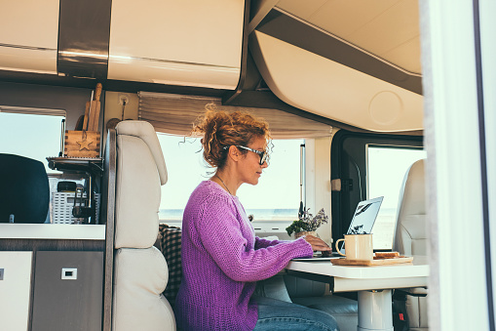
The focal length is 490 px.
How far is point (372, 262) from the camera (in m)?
1.60
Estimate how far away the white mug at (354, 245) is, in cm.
157.7
